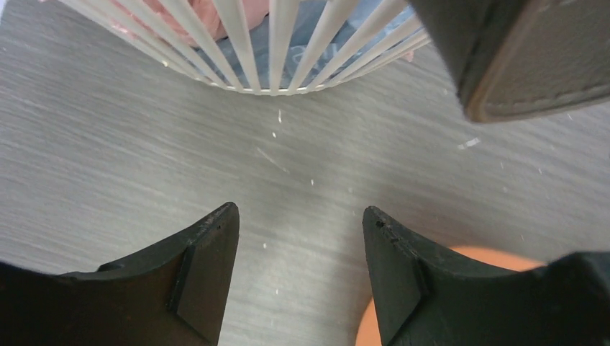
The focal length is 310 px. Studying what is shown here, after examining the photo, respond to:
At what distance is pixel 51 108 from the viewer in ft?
0.863

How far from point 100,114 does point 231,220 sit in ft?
0.683

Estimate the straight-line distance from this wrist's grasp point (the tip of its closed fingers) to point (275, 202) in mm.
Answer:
140

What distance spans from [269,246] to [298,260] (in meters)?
0.031

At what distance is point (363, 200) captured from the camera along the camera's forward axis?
0.295 metres

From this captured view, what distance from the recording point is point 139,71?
0.882ft

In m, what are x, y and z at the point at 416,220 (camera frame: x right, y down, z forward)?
(0.109, 0.044, 0.302)

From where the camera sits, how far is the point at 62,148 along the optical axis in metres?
0.265

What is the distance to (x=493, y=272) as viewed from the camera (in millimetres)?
68

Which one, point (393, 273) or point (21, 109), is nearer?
point (393, 273)

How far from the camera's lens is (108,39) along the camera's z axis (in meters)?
0.265

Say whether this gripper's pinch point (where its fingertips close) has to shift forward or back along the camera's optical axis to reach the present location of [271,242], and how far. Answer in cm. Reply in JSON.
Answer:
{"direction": "forward", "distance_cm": 13.9}

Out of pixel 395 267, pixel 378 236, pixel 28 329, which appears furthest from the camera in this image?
pixel 378 236

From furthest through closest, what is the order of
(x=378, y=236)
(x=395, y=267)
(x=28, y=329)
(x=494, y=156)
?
(x=494, y=156) → (x=378, y=236) → (x=395, y=267) → (x=28, y=329)

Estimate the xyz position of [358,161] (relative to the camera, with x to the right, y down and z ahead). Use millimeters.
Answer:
(51, -13, 293)

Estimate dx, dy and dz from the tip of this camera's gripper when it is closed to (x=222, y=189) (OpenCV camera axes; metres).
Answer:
(-0.072, -0.004, 0.132)

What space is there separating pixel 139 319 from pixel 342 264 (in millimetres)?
251

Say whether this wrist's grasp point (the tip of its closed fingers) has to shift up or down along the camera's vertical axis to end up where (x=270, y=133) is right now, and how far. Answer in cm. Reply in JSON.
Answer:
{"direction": "up", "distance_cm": 5.5}

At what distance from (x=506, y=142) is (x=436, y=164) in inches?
3.00

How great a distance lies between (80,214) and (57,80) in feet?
0.382

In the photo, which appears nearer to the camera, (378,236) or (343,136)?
(378,236)

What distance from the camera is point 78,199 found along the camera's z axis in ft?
0.882

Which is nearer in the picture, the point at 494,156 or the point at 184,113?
the point at 184,113

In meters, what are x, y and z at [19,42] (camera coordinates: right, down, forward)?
(-0.239, -0.111, 0.258)

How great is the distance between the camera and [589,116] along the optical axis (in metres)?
0.316

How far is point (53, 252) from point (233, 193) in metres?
0.164

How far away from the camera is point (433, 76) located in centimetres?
29.6
